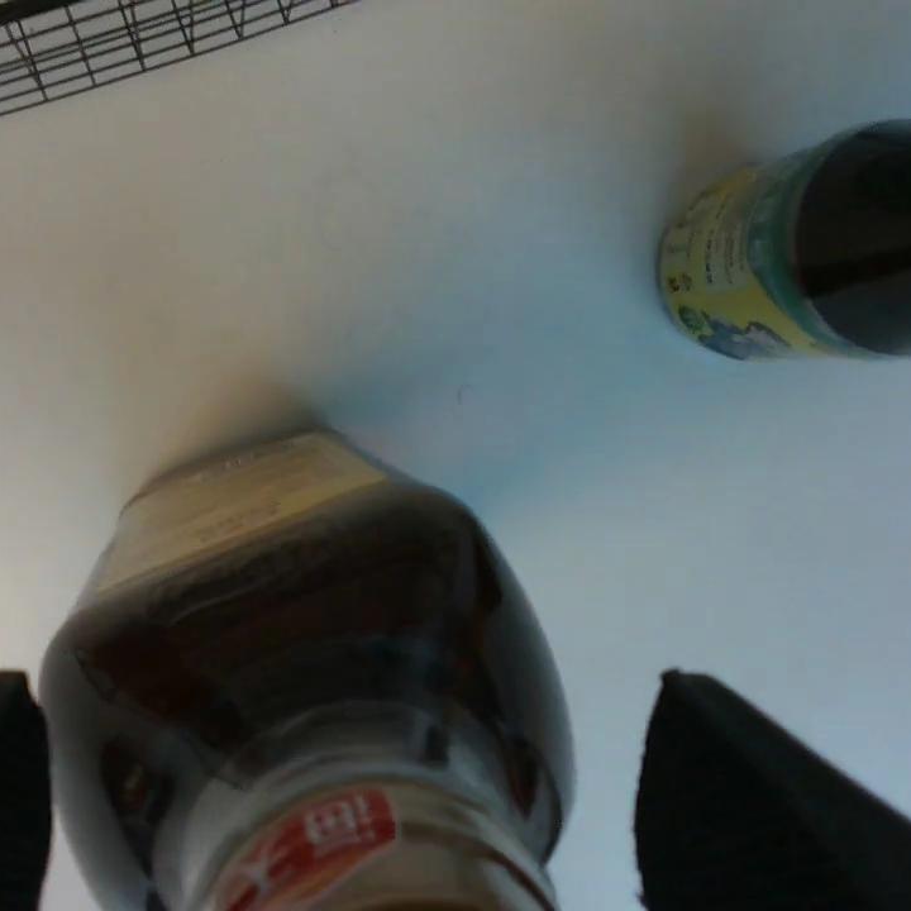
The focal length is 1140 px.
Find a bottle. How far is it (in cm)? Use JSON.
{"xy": [869, 244], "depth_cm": 24.7}
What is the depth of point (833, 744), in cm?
37.6
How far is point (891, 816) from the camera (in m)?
0.09
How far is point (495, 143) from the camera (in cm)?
34.5
